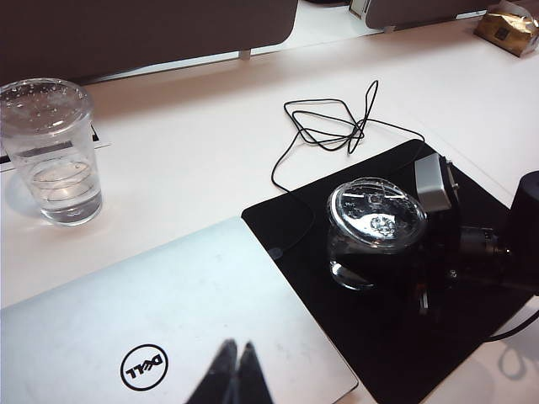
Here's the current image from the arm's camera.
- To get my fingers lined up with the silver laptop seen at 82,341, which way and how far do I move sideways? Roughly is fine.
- 17 cm to the left or so.
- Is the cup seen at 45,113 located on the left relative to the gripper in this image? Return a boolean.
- true
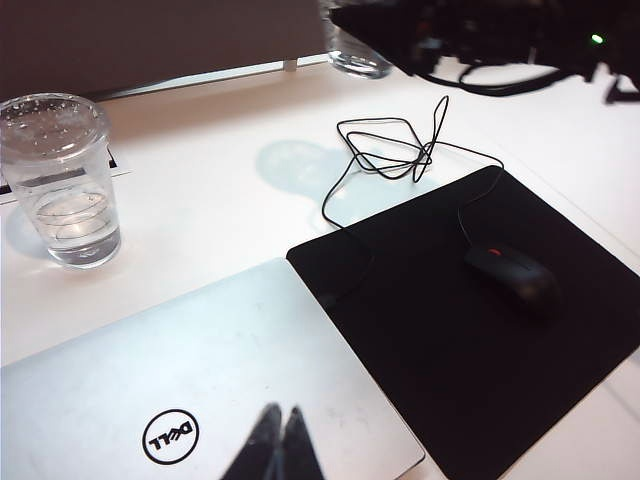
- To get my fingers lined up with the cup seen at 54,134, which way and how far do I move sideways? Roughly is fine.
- 21 cm to the left or so.
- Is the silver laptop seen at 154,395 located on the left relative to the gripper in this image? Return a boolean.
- true
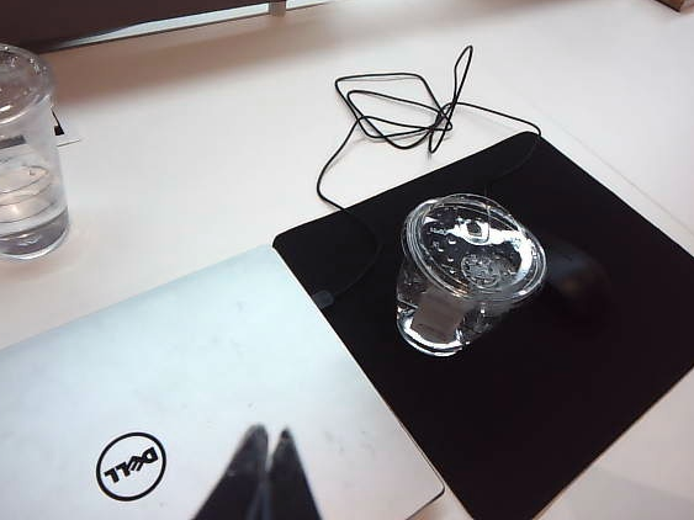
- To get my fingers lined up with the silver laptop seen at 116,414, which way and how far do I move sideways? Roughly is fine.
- 13 cm to the left or so.
